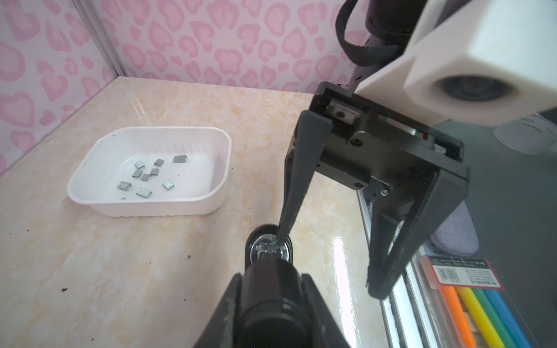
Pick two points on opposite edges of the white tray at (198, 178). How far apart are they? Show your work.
Actual size ≈ 16.8 cm
Opposite edges: (148, 127), (150, 215)
Apparent size = sqrt((150 - 148)^2 + (215 - 127)^2) = 88 px
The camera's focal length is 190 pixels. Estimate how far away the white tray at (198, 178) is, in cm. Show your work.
Depth = focal length * actual size / apparent size = 190 * 16.8 / 88 = 36.3 cm
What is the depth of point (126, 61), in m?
0.649
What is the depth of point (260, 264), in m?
0.083
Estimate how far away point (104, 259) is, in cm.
29.7
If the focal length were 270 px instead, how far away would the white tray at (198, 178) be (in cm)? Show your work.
Depth = focal length * actual size / apparent size = 270 * 16.8 / 88 = 51.5 cm
